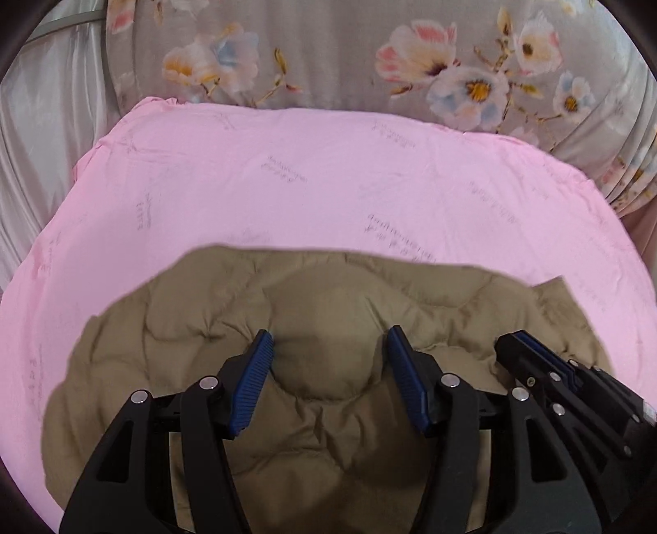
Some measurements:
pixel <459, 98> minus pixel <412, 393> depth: 37.9 cm
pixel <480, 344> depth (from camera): 12.1 cm
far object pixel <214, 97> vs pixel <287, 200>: pixel <214, 97>
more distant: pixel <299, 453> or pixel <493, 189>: pixel <493, 189>
